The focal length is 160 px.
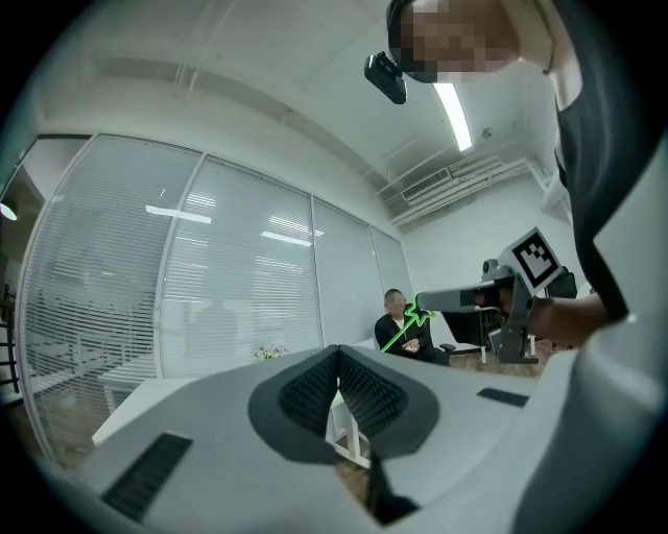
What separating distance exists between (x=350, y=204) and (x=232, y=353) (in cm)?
212.2

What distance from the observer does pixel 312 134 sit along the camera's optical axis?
6.327ft

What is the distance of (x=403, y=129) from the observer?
1.857m

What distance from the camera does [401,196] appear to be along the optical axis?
3.167 metres

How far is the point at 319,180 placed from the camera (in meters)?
1.814

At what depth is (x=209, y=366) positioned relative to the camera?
0.635m

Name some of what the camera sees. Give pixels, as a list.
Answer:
- stick [392, 339]

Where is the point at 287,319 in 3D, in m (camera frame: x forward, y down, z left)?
(1.065, 0.384, 0.332)

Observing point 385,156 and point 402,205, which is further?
point 402,205

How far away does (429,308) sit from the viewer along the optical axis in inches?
7.24

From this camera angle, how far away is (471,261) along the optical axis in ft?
7.697

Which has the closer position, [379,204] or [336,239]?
[336,239]

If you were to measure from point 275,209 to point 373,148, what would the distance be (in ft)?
6.751

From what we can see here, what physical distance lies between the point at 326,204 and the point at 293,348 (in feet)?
4.968

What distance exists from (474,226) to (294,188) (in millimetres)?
3219

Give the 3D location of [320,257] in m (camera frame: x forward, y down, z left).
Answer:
(1.468, -0.084, 0.124)

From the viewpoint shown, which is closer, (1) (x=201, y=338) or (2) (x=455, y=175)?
(1) (x=201, y=338)

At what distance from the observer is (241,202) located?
3.450 feet
